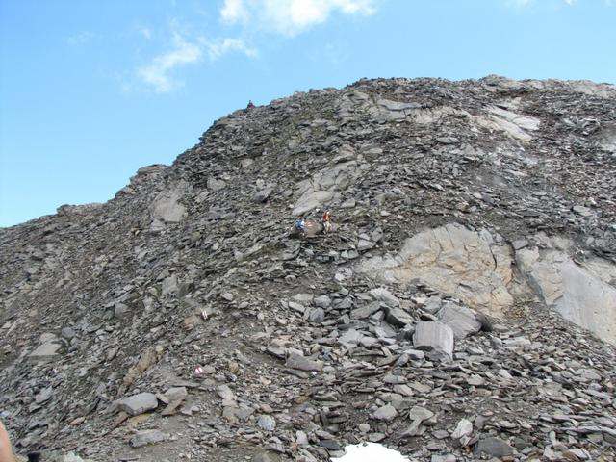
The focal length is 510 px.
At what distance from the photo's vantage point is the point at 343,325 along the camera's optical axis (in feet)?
37.3

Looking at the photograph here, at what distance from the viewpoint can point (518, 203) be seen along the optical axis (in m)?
15.2

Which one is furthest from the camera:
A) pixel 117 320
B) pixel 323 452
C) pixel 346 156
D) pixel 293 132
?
pixel 293 132

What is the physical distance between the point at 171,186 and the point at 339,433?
15121 mm

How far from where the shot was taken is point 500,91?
24.0m

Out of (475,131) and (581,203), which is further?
(475,131)

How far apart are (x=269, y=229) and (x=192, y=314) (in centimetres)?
401

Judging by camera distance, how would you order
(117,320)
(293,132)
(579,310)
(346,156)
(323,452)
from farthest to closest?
(293,132)
(346,156)
(117,320)
(579,310)
(323,452)

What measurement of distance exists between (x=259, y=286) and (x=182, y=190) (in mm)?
9684

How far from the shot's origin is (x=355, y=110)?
20.7 metres

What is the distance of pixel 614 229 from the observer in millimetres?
14633

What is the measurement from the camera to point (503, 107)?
22.1 meters

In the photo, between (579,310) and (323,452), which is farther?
(579,310)

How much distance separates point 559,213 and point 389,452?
9.86 meters

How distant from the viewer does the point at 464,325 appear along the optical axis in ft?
37.4

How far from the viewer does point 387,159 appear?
1716 centimetres

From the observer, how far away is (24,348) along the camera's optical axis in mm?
16672

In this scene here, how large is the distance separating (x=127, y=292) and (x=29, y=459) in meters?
9.58

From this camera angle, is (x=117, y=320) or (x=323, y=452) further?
(x=117, y=320)

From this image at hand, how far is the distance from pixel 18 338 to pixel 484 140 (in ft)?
57.9

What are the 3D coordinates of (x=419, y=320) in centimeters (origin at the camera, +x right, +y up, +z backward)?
(248, -199, -1150)

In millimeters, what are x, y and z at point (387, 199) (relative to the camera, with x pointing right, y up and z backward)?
(2317, 913, -15016)

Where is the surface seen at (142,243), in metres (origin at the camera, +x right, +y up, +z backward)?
(-6.25, -0.46, -19.47)
